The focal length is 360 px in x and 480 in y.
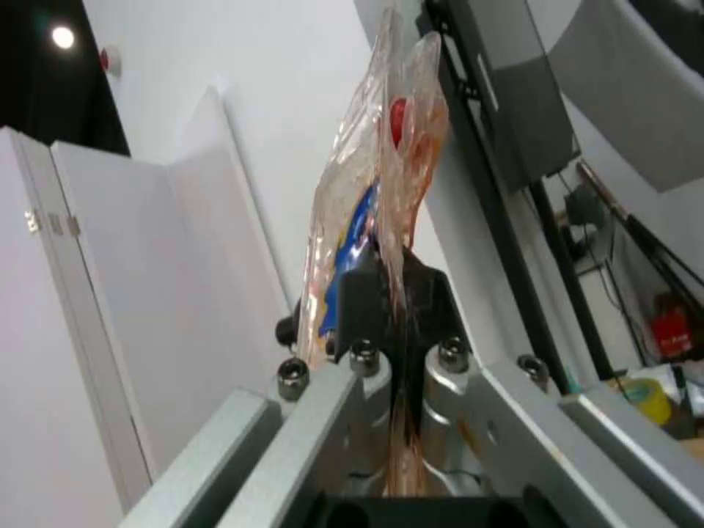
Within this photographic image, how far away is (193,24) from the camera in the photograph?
3.958 ft

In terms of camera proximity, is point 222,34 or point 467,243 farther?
point 222,34

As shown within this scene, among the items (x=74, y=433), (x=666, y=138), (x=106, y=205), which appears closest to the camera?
(x=74, y=433)

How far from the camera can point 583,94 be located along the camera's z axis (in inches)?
59.82

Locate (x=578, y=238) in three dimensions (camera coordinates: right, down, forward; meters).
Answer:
(1.135, -0.095, 1.792)

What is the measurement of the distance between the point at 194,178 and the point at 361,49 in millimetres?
720

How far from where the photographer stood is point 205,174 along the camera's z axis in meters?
1.217

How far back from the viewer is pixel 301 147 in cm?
100.9

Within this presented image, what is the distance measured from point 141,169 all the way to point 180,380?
1.834 ft

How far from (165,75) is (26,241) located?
2.226 ft

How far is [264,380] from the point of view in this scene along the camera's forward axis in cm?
122.2

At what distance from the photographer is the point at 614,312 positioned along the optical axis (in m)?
1.555

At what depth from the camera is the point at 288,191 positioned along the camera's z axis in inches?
42.05

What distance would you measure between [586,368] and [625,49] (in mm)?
876

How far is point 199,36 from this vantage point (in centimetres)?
120.0

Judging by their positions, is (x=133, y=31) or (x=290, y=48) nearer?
(x=290, y=48)

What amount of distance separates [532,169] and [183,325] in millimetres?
1050

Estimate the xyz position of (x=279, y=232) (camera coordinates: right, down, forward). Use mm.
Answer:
(-231, -74, 1116)

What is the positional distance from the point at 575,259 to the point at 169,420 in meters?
1.749

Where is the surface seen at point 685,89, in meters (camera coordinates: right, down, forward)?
(1.149, -0.454, 1.230)

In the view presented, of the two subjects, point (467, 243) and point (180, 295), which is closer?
point (467, 243)

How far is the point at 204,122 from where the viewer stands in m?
1.192

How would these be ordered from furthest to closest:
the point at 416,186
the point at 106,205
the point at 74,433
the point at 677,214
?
1. the point at 677,214
2. the point at 106,205
3. the point at 74,433
4. the point at 416,186
